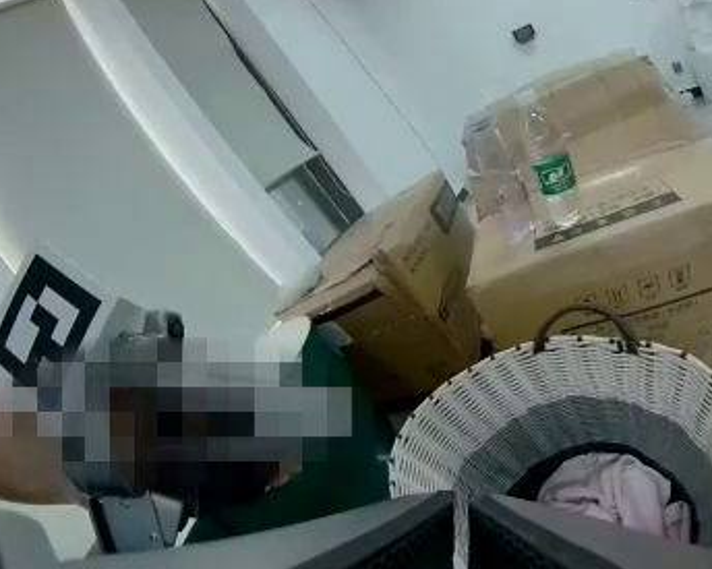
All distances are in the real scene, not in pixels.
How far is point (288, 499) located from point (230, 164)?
1249 millimetres

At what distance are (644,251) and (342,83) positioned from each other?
7.083 ft

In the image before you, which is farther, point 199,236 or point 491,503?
point 199,236

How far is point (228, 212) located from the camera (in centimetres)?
139.9

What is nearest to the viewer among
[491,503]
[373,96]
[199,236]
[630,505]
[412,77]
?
[491,503]

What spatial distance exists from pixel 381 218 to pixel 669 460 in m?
1.051

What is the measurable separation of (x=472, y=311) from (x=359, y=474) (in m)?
0.601

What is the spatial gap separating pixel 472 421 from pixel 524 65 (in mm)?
2933

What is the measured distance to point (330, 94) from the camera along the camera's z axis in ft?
6.208

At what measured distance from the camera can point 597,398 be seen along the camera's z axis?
333mm

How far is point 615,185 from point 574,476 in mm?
572

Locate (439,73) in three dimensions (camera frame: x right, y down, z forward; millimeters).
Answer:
(605, -1891, 2541)

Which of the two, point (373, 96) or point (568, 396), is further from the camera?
point (373, 96)

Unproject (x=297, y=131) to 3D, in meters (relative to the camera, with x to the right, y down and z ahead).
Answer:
(-0.390, -0.926, 1.958)

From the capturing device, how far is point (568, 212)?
43.7 centimetres

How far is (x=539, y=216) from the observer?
50.1 centimetres

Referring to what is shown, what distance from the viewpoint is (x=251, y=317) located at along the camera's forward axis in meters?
1.386

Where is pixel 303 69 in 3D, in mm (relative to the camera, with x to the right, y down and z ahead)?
(-373, -1249, 1790)

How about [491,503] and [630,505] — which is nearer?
[491,503]

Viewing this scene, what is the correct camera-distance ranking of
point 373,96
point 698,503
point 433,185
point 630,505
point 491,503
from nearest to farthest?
point 491,503, point 698,503, point 630,505, point 433,185, point 373,96

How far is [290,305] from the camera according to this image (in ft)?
3.135

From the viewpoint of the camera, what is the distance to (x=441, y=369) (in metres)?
0.842

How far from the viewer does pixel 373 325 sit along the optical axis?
2.699 ft
